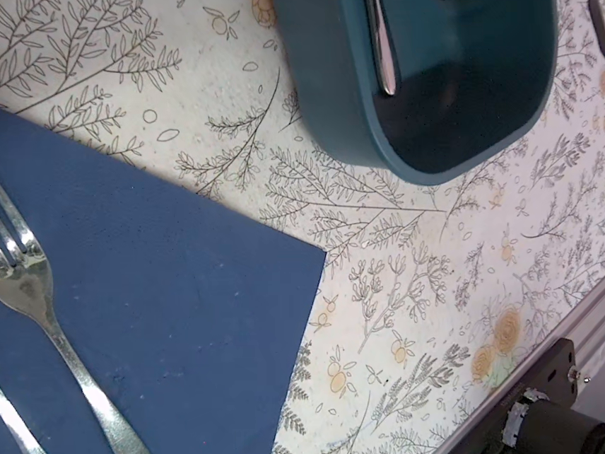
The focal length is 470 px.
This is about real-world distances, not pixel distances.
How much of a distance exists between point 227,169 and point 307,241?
6.5cm

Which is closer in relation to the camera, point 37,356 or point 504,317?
point 37,356

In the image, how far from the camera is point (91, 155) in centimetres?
19.8

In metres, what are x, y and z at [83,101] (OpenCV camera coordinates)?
(-0.093, -0.049, 0.197)

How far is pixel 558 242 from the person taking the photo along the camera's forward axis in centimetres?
45.8

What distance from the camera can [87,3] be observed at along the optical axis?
0.640 feet

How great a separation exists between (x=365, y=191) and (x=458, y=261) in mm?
113

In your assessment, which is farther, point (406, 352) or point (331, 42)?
point (406, 352)

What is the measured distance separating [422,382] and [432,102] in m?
0.187

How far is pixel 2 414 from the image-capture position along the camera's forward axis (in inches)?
7.31

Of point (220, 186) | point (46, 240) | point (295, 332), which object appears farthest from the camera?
point (295, 332)

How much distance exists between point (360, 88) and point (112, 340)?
0.151 metres

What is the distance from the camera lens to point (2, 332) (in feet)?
0.602

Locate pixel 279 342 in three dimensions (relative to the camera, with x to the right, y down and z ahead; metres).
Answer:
(-0.014, 0.062, 0.267)

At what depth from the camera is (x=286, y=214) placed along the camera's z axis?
265 mm

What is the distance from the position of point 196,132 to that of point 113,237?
6.1 cm

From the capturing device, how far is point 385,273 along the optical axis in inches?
12.52

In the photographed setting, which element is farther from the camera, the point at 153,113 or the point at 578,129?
the point at 578,129

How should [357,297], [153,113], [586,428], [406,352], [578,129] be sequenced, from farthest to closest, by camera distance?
[578,129]
[586,428]
[406,352]
[357,297]
[153,113]

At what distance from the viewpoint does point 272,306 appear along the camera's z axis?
26.2 cm

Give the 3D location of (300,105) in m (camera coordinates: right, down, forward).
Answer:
(-0.003, -0.061, 0.258)

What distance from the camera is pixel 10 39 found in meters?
0.180

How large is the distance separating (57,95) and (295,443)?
22.0 centimetres
